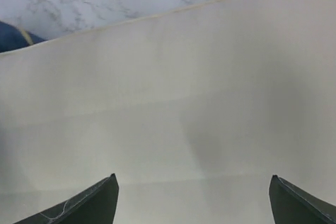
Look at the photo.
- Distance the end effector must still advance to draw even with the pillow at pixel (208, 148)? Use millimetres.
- I'd say 55 mm.
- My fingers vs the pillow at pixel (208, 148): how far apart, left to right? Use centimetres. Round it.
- 1 cm right to line up with the pillow at pixel (208, 148).
